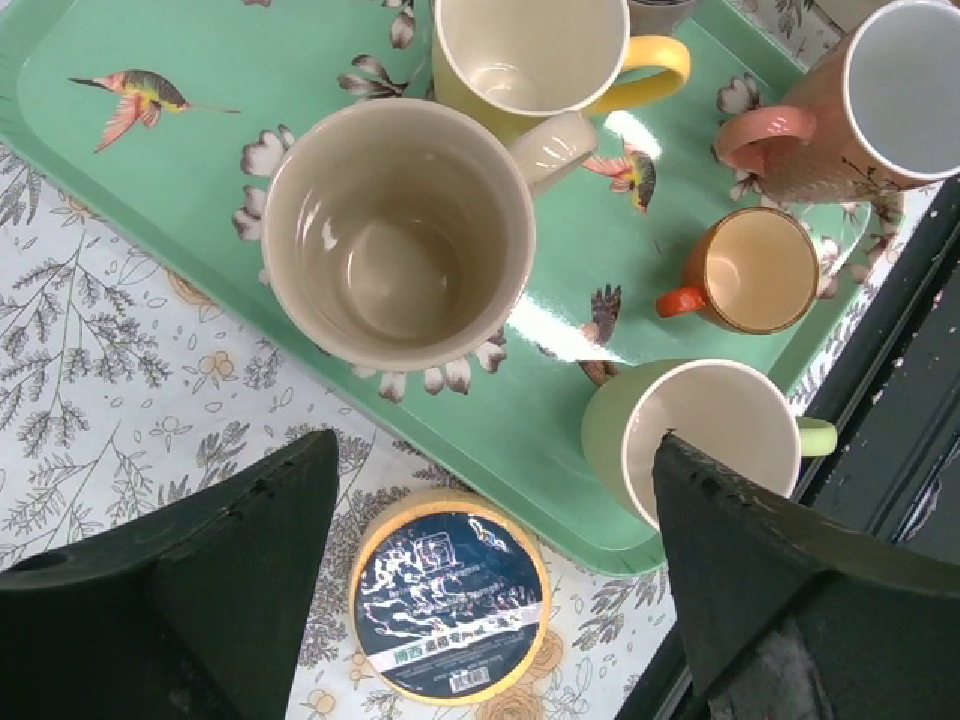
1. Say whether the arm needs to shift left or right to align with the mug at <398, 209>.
Left.
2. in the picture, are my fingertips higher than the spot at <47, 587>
Yes.
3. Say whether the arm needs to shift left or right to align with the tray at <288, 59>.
Left.
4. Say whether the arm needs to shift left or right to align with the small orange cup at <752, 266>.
Right.
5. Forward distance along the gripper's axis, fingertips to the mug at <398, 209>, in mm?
About 187 mm.
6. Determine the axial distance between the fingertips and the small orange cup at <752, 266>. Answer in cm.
About 17.2 cm.
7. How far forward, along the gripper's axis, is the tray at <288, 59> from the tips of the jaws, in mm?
About 269 mm.
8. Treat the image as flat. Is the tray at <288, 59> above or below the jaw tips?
Above.
